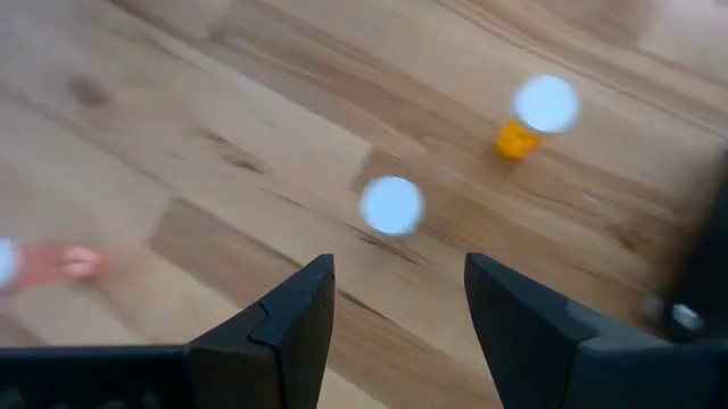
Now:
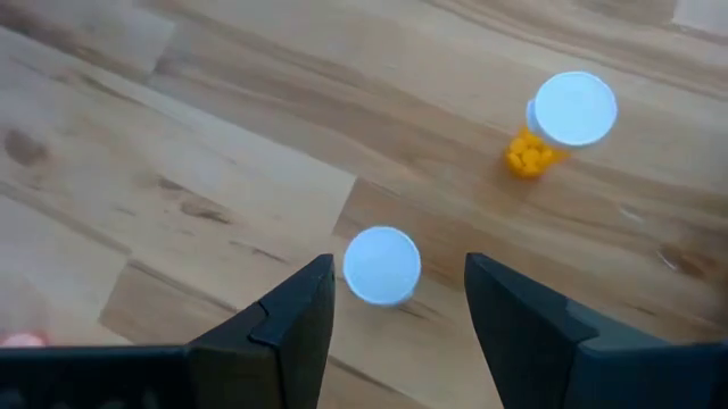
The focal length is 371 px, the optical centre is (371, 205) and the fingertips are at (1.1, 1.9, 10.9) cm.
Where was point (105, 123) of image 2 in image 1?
[163, 79]
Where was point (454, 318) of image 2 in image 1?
[442, 267]
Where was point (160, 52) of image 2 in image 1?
[211, 22]
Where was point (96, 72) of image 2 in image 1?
[162, 37]
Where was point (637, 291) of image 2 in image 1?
[588, 258]
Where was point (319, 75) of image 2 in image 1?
[348, 58]
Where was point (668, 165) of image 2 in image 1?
[623, 161]
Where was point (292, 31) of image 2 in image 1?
[330, 18]
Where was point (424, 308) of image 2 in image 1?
[421, 257]
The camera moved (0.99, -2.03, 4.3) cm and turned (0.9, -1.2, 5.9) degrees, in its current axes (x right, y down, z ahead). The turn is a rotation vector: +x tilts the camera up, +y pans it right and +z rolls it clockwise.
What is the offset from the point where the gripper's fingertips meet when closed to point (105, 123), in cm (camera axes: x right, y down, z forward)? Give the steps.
In image 1: (163, 79)
Lens distortion: small
With the camera's turn undone = (163, 79) rotated by (-0.9, 1.2, -5.9) degrees = (163, 108)
Disparity in x = 163 - 105 = 58 px
Pixels from centre = 163 - 371 = -208 px
Depth = (focal length * move right - pixels from centre * move ahead) / disparity = (371 * 0.99 - (-208) * 4.3) / 58 = (367.29 - (-894.4)) / 58 = 1261.69 / 58 = 21.8 cm
Right of the camera ~ -15.9 cm
Down from the camera ~ -4.9 cm
From the fingertips = (right, down, depth) - fingertips = (-15.9, -4.9, 21.8) - (1.1, 1.9, 10.9) = (-17.0, -6.8, 10.9) cm
If I closed now, would that point be between the fingertips? no
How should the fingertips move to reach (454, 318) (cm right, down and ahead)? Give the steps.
In image 1: (442, 267)
Lens distortion: small
With the camera's turn undone = (442, 267) rotated by (-0.9, 1.2, -5.9) degrees = (457, 265)
Disparity in y = 265 - 318 = -53 px
Pixels from centre = 265 - 205 = 60 px
Depth = (focal length * move down - pixels from centre * move ahead) / disparity = (371 * (-2.03) - 60 * 4.3) / (-53) = (-753.13 - 258) / (-53) = -1011.13 / (-53) = 19.1 cm
Right of the camera = (x - centre x) * depth / focal length = (454 - 371) * 19.1 / 371 = 4.3 cm
Down from the camera = (y - centre y) * depth / focal length = (318 - 205) * 19.1 / 371 = 5.8 cm
From the fingertips = (right, down, depth) - fingertips = (4.3, 5.8, 19.1) - (1.1, 1.9, 10.9) = (3.2, 3.9, 8.2) cm
If I closed now, would that point be between the fingertips? no
